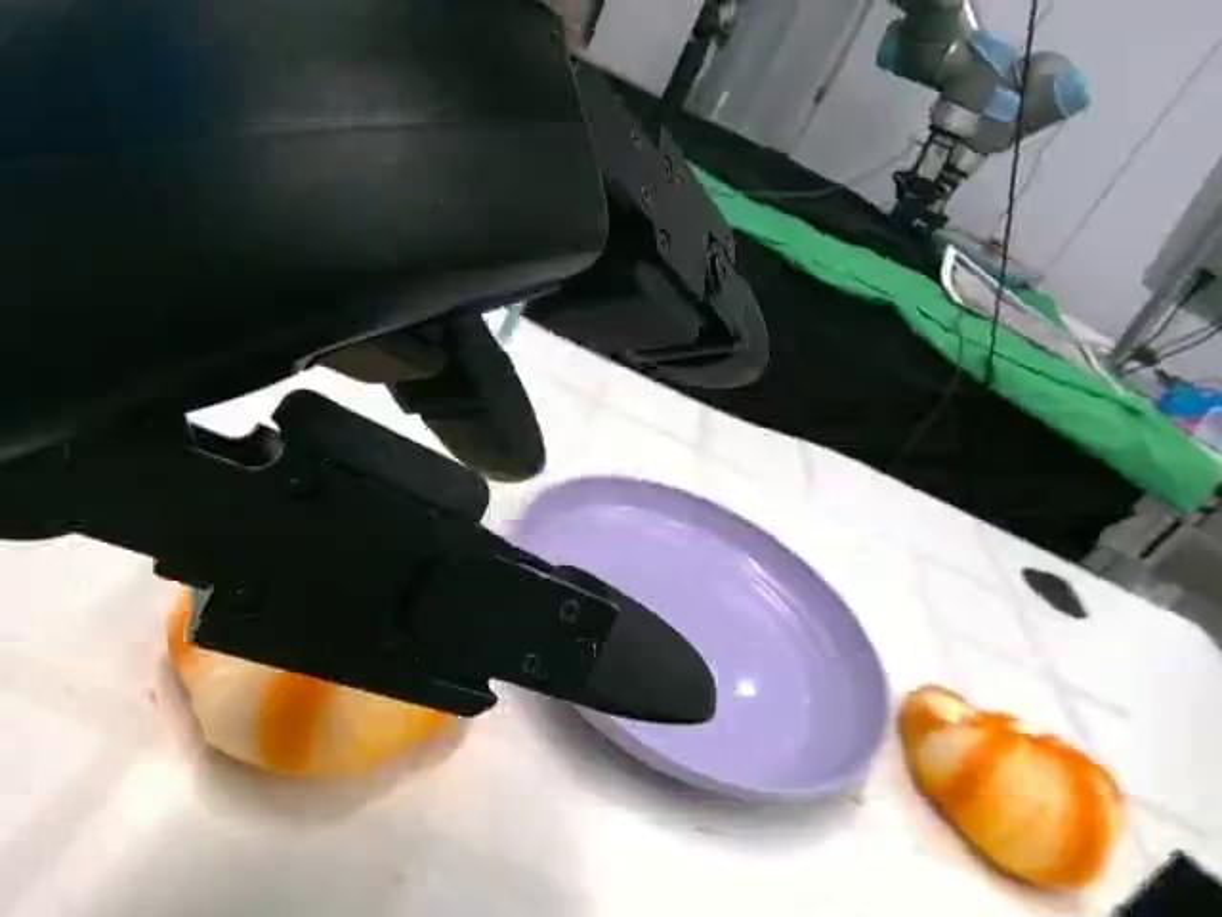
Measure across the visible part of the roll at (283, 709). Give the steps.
Real span ≈ 8.4 cm
Opposite edges: (169, 655), (402, 766)
Span in the image = √((402 - 169)² + (766 - 655)²) = 258 px
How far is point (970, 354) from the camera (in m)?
0.870
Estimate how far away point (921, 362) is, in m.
0.881
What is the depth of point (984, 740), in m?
0.343
